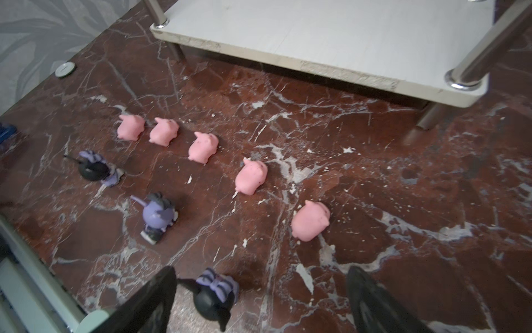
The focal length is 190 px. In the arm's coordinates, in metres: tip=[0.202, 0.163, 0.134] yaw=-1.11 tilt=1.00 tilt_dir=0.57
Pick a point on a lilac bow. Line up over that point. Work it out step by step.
Lilac bow: at (222, 285)
Going straight down, the gripper lands at: (279, 280)
Offset right in the image ≈ -0.044 m
Offset up in the image ≈ -0.004 m
Image right, in the arm's axes = (cos(yaw), sin(yaw)) = (cos(-1.11), sin(-1.11)) = (0.445, -0.896)
Image up, in the arm's axes = (-sin(yaw), cos(yaw)) = (0.896, 0.445)
Move = offset right · image right + offset up · image up = -0.044 · (0.445, -0.896) + (-0.004) · (0.896, 0.445) = (-0.023, 0.038) m
Goal = tip + move = (0.202, 0.163) + (-0.023, 0.038) = (0.179, 0.201) m
Distance to move = √((-0.023)² + 0.038²) = 0.044 m
Already lined up (within 0.02 m)? 0.044 ≥ 0.02, so no
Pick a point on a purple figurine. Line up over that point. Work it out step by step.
Purple figurine: at (159, 213)
Going straight down, the gripper lands at: (279, 280)
Offset right in the image ≈ -0.131 m
Offset up in the image ≈ 0.062 m
Image right, in the arm's axes = (cos(yaw), sin(yaw)) = (cos(-1.11), sin(-1.11)) = (0.445, -0.896)
Image up, in the arm's axes = (-sin(yaw), cos(yaw)) = (0.896, 0.445)
Move = offset right · image right + offset up · image up = -0.131 · (0.445, -0.896) + 0.062 · (0.896, 0.445) = (-0.003, 0.145) m
Goal = tip + move = (0.202, 0.163) + (-0.003, 0.145) = (0.199, 0.308) m
Distance to move = √((-0.003)² + 0.145²) = 0.145 m
Already lined up (within 0.02 m)? 0.145 ≥ 0.02, so no
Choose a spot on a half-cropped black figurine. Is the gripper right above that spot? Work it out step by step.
Half-cropped black figurine: at (95, 168)
Going straight down, the gripper lands at: (279, 280)
Offset right in the image ≈ -0.242 m
Offset up in the image ≈ 0.122 m
Image right, in the arm's axes = (cos(yaw), sin(yaw)) = (cos(-1.11), sin(-1.11)) = (0.445, -0.896)
Image up, in the arm's axes = (-sin(yaw), cos(yaw)) = (0.896, 0.445)
Move = offset right · image right + offset up · image up = -0.242 · (0.445, -0.896) + 0.122 · (0.896, 0.445) = (0.002, 0.271) m
Goal = tip + move = (0.202, 0.163) + (0.002, 0.271) = (0.204, 0.434) m
Distance to move = √(0.002² + 0.271²) = 0.271 m
Lined up (within 0.02 m)? 0.271 ≥ 0.02, so no
